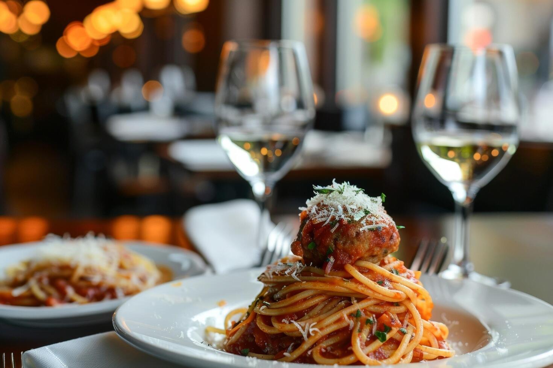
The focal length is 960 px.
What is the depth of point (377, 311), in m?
0.59
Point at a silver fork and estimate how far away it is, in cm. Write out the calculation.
Location: (277, 243)
Endpoints: (263, 265), (288, 223)
Span in the image = √((288 - 263)² + (265 - 223)²) = 49 px
Physical span ≈ 4.0 cm
Distance from the camera = focal length × physical span / span in the image = 960 × 4.0 / 49 = 78.4 cm
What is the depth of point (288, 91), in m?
0.83
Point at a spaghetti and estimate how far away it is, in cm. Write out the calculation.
Location: (338, 302)
Endpoints: (207, 329), (431, 300)
Span in the image = √((431 - 207)² + (329 - 300)²) = 226 px
Physical span ≈ 13.8 cm
Distance from the camera = focal length × physical span / span in the image = 960 × 13.8 / 226 = 58.6 cm
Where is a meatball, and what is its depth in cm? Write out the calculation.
Location: (344, 241)
Endpoints: (291, 244), (398, 237)
Span in the image = √((398 - 291)² + (244 - 237)²) = 107 px
Physical span ≈ 6.5 cm
Distance from the camera = focal length × physical span / span in the image = 960 × 6.5 / 107 = 58.3 cm
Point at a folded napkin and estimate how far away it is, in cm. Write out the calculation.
Location: (225, 233)
Endpoints: (184, 214), (260, 250)
Span in the image = √((260 - 184)² + (250 - 214)²) = 84 px
Physical span ≈ 8.1 cm
Distance from the camera = focal length × physical span / span in the image = 960 × 8.1 / 84 = 92.6 cm
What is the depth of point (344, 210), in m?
0.59
